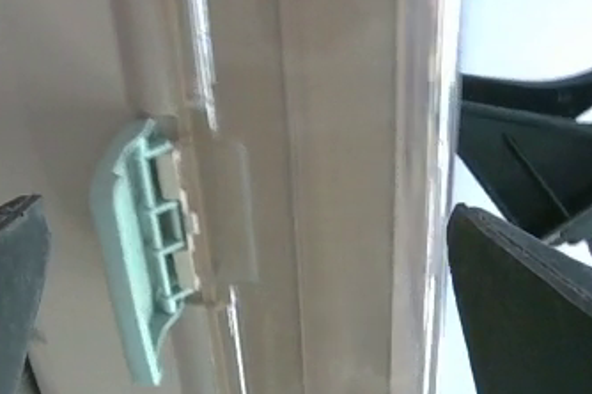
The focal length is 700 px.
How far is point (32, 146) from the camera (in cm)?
28.5
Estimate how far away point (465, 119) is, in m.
0.34
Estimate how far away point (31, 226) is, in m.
0.14
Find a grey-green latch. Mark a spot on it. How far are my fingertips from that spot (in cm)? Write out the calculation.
Where the fingertips would meet: at (247, 213), depth ~ 14.9 cm
Grey-green latch: at (140, 220), depth ~ 25.1 cm
Forward = object depth - fingertip depth = 25.1 - 14.9 = 10.2 cm
Right of the fingertips ~ -4.0 cm
Down from the fingertips ~ 1.4 cm
Straight-line distance = sqrt(forward**2 + right**2 + down**2) = sqrt(10.2**2 + (-4.0)**2 + 1.4**2) = 11.0 cm
